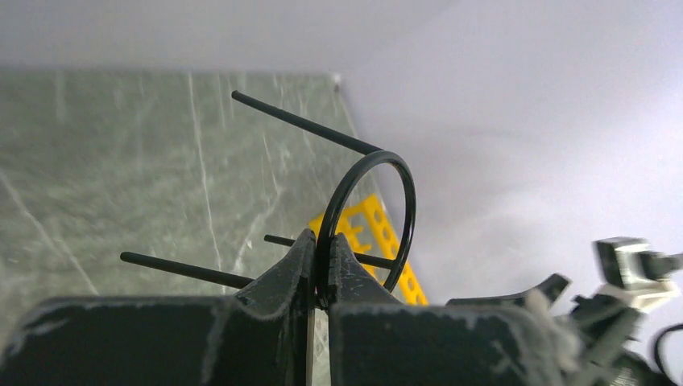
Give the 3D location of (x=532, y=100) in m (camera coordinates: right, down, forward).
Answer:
(0.325, -0.159, 0.583)

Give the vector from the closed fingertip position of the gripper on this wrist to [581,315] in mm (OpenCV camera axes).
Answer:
(201, 80, 128)

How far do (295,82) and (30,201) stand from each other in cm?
44.1

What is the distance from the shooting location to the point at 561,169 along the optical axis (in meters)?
0.584

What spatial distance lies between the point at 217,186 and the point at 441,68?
0.464 metres

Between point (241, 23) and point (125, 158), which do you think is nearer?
point (125, 158)

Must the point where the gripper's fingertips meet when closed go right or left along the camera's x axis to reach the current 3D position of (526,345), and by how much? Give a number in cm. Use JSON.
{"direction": "right", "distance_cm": 2.3}

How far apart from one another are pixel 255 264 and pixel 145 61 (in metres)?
0.290

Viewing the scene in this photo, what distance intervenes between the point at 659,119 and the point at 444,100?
0.319 m

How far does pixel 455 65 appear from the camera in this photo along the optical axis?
2.099ft

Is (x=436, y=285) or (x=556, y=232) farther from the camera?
(x=436, y=285)

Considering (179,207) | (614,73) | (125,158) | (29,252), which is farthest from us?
(614,73)

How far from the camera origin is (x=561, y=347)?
0.255 m

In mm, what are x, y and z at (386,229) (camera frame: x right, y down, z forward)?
(74, 56, 567)

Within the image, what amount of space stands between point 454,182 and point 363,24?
1.130 ft

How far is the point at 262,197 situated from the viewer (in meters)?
0.516

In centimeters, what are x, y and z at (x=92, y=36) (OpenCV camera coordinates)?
(-24.6, -15.7, 34.0)

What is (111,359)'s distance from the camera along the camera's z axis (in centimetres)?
3.1

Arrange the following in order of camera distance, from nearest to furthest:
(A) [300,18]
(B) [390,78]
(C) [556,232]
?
(A) [300,18] → (C) [556,232] → (B) [390,78]

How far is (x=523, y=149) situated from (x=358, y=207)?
31.4 cm

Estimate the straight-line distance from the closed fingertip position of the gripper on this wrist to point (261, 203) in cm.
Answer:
37.6

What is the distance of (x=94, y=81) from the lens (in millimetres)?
386

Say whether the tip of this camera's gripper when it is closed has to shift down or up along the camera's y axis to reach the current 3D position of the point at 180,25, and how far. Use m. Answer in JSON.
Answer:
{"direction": "up", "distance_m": 0.205}

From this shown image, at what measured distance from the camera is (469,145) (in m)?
0.663

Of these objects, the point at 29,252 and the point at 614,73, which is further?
the point at 614,73

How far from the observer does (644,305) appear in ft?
0.905

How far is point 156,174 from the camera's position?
0.409 metres
